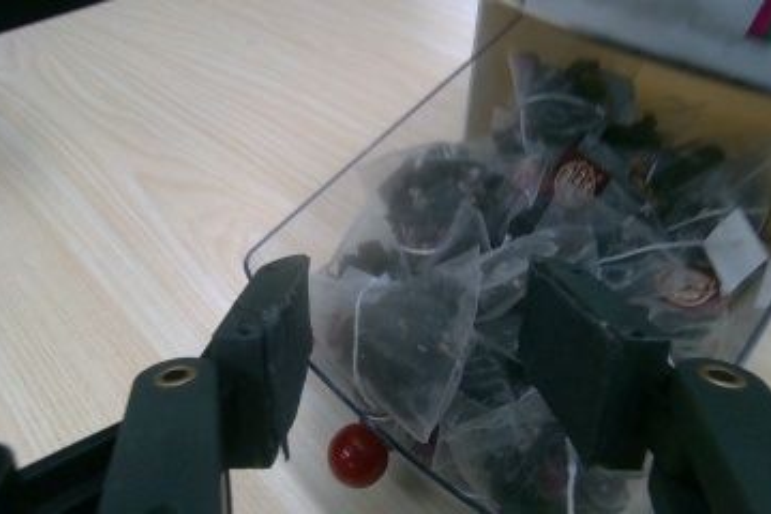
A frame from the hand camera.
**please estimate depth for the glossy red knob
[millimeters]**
~128 mm.

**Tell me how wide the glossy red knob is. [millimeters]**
~17 mm.

